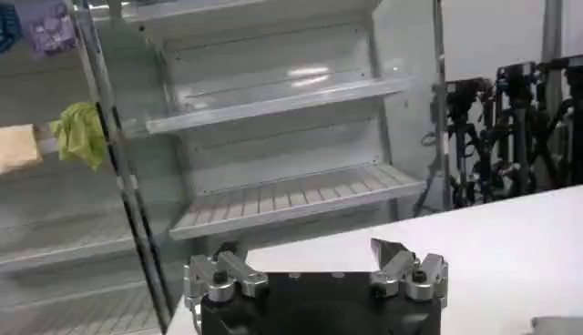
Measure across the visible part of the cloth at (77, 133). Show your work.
True size ~ 17.7 cm
Opposite edges: (70, 105), (85, 163)
Apparent size = sqrt((85 - 70)**2 + (163 - 105)**2) = 60 px
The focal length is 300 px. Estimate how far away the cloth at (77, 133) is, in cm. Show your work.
Depth = focal length * true size / apparent size = 300 * 17.7 / 60 = 88.5 cm
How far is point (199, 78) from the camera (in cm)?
122.0
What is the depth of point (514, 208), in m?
0.628
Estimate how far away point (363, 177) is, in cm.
119.2
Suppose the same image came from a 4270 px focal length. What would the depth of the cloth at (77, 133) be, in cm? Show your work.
Depth = focal length * true size / apparent size = 4270 * 17.7 / 60 = 1259.7 cm
